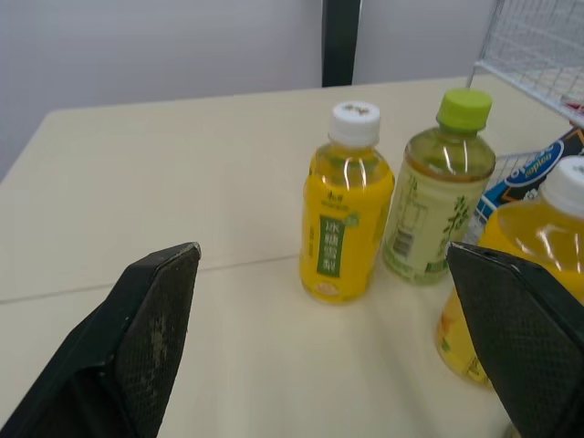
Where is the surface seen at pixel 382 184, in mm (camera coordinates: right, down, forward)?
(56, -22, 223)

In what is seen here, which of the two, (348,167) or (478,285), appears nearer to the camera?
(478,285)

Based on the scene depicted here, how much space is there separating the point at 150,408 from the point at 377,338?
22.6cm

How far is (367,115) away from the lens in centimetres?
20.8

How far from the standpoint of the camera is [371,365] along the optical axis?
251 millimetres

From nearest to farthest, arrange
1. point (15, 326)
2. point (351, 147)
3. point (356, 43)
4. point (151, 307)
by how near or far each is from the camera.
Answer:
point (151, 307)
point (351, 147)
point (15, 326)
point (356, 43)

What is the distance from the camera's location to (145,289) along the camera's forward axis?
0.068m

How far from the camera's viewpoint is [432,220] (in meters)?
0.257

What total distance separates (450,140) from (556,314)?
19.6 centimetres

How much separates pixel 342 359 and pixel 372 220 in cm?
10.3

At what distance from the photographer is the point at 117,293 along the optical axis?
6.8cm

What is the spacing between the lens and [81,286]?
30.9 cm

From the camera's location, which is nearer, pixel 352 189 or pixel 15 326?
pixel 352 189

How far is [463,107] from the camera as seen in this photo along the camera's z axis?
0.723 feet

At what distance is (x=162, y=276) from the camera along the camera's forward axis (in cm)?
7.4

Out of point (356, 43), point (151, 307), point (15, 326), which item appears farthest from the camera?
point (356, 43)

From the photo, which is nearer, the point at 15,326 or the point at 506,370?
the point at 506,370

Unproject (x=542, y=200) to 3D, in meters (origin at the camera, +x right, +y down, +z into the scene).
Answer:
(0.121, -0.009, 0.172)

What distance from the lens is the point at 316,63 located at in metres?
0.767

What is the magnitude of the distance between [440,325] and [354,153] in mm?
138

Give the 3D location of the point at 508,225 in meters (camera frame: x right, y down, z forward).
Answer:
(0.112, 0.003, 0.185)

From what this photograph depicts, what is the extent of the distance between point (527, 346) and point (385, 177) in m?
0.165

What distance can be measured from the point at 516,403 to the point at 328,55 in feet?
2.550
